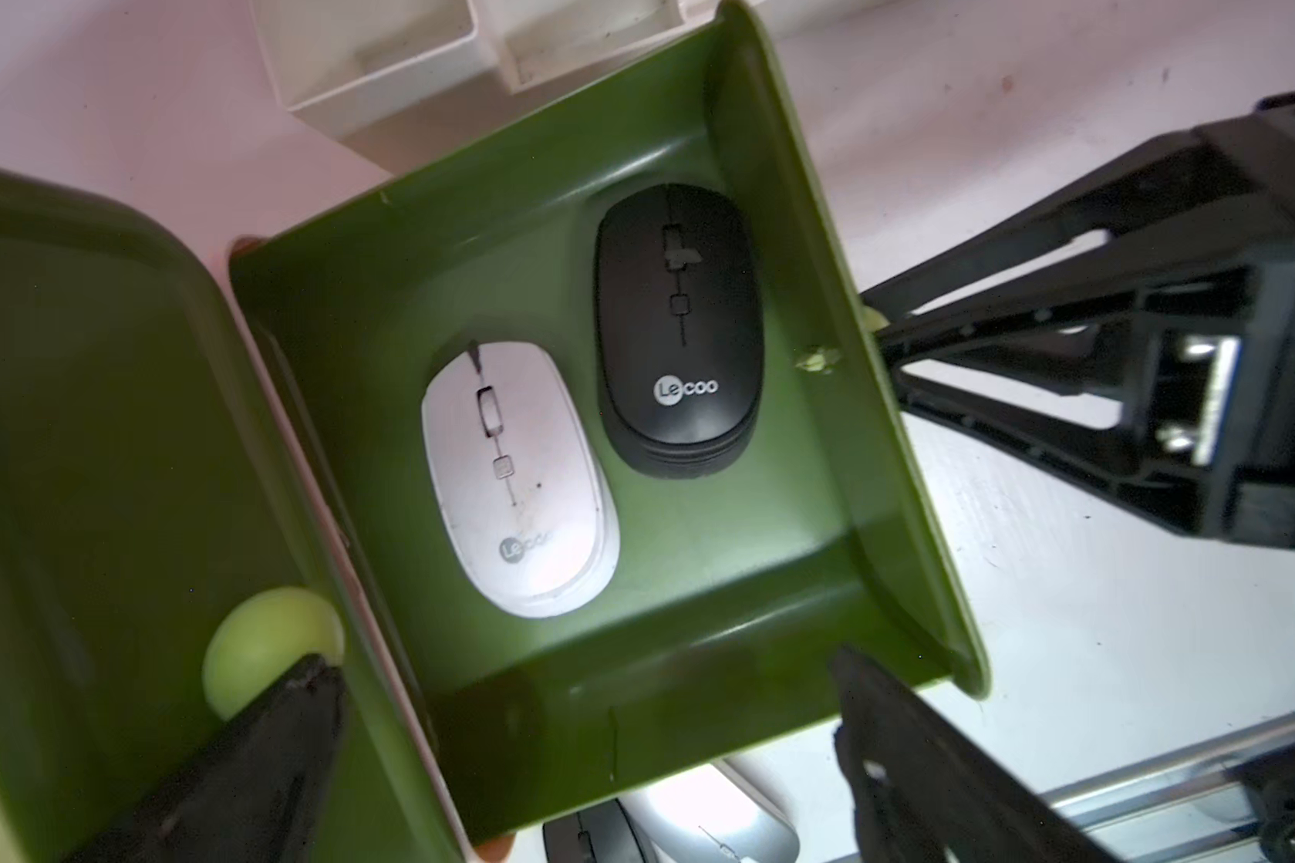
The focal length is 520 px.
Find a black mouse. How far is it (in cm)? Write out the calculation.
Location: (678, 308)
Edges: (597, 335), (762, 325)
Apparent size = √((762 − 597)² + (335 − 325)²) = 165 px
Actual size ≈ 5.6 cm
Distance = focal length × actual size ÷ apparent size = 520 × 5.6 ÷ 165 = 17.6 cm
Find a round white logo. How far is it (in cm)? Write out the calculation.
Location: (672, 389)
Edges: (653, 390), (716, 390)
Apparent size = 716 − 653 = 63 px
Actual size ≈ 2.1 cm
Distance = focal length × actual size ÷ apparent size = 520 × 2.1 ÷ 63 = 17.3 cm
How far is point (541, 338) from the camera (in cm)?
20.3
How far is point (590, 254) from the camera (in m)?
0.198
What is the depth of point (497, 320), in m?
0.204
